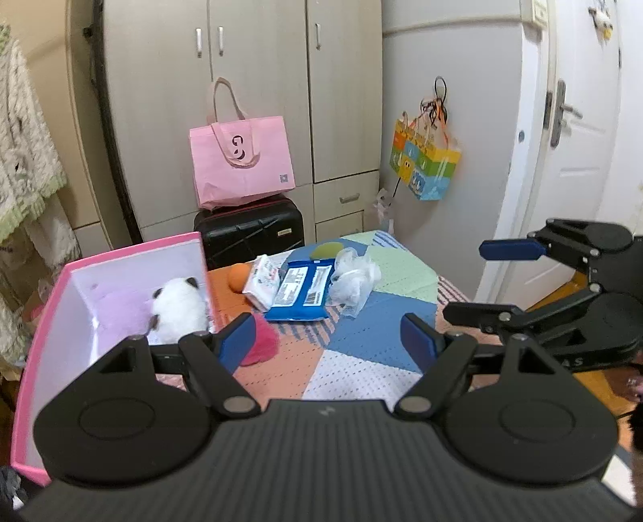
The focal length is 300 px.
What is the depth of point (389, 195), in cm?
138.2
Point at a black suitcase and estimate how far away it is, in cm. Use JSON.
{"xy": [235, 234], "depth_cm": 90.9}
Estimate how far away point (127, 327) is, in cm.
31.6
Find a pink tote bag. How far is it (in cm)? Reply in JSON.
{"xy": [242, 158], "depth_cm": 91.2}
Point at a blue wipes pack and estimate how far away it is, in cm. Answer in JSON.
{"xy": [300, 300], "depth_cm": 38.6}
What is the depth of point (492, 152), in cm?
78.3
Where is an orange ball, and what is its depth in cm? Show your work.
Position in the image: (237, 274)
Opposite edges: (232, 291), (242, 263)
Apparent size = √((242 − 232)² + (291 − 263)²) = 30 px
Actual size ≈ 4.3 cm
Distance from the camera = focal length × actual size ÷ apparent size = 300 × 4.3 ÷ 30 = 43.0 cm
